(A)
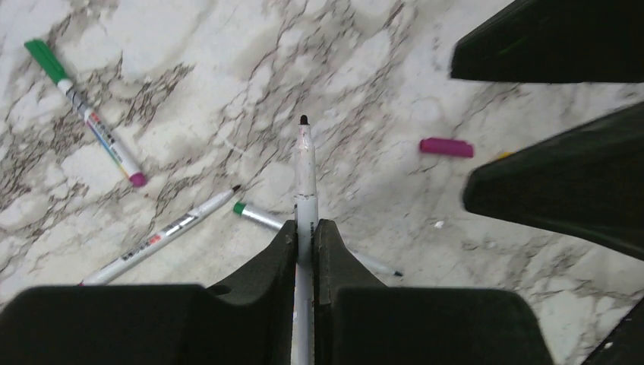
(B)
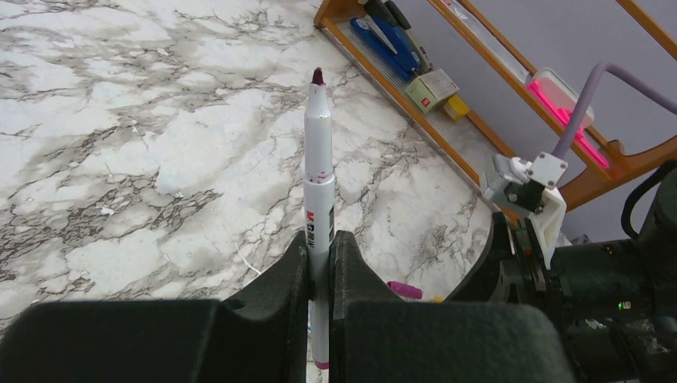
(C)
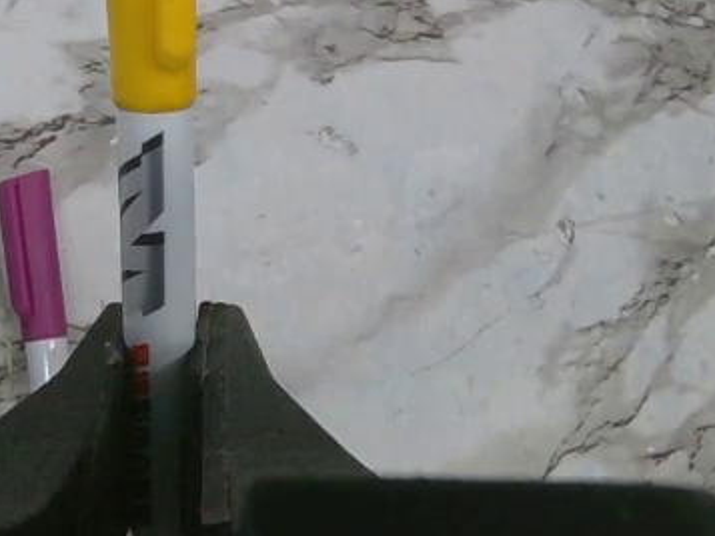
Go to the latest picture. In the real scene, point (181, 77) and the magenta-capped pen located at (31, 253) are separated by 4.5 inches, point to point.
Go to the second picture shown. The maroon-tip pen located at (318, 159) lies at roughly 4.1 inches from the camera.
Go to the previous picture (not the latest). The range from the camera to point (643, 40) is 21.3 inches.
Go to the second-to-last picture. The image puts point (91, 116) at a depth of 11.6 inches.
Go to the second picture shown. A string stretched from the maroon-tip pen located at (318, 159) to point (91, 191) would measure 9.7 inches.
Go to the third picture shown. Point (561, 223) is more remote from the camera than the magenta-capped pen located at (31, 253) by 3.1 inches.
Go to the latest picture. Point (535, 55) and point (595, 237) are 2.3 inches apart.
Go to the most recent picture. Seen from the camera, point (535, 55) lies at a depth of 11.0 inches.
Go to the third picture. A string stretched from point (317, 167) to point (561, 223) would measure 3.2 inches.
